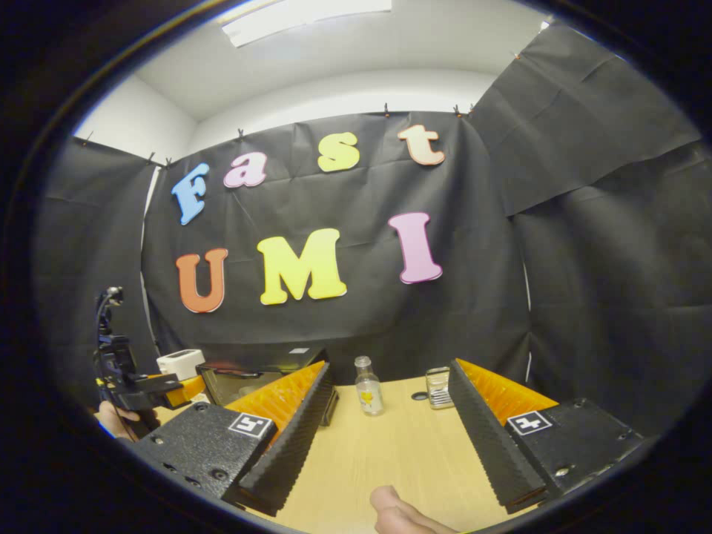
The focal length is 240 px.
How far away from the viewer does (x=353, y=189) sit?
0.981 m

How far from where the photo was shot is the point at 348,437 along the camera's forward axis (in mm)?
418

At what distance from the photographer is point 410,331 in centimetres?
85.6

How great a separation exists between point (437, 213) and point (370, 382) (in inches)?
29.64

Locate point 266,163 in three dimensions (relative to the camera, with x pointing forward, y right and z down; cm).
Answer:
(103.2, -46.3, -58.3)

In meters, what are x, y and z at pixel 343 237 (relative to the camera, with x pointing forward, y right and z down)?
(0.942, -0.053, -0.132)

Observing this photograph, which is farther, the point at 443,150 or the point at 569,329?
the point at 443,150

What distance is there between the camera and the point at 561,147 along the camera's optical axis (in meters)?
0.459

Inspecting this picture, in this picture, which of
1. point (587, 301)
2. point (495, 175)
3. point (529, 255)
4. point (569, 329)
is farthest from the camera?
point (495, 175)

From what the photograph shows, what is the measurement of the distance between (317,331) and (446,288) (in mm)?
536

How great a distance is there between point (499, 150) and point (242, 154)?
1290mm

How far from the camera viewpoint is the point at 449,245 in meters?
0.903

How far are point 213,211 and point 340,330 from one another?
0.872 m

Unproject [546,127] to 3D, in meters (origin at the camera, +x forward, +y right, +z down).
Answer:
(0.493, 0.653, -0.584)

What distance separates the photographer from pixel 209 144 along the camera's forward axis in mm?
1108

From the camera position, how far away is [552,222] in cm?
59.9

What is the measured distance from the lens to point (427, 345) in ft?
2.760

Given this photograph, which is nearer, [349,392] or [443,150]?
[349,392]

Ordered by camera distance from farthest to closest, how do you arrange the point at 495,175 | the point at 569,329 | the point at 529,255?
the point at 495,175, the point at 529,255, the point at 569,329

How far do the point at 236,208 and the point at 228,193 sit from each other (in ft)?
0.373

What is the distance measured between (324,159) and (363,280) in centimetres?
66.9

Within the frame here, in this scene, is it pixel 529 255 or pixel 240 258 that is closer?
pixel 529 255

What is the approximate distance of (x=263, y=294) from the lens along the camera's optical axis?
36.28 inches
